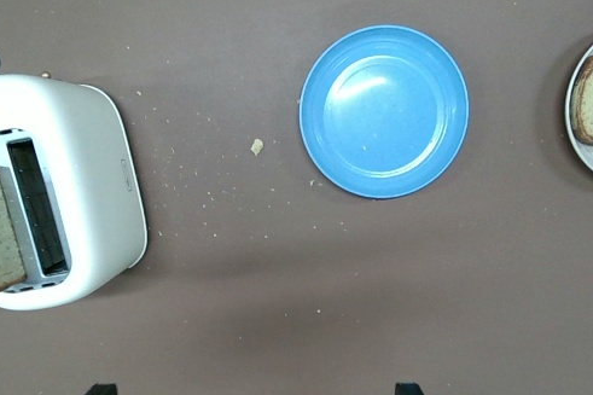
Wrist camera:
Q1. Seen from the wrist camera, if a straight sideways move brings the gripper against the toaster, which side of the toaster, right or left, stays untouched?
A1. Left

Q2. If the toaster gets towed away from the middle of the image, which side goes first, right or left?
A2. Left

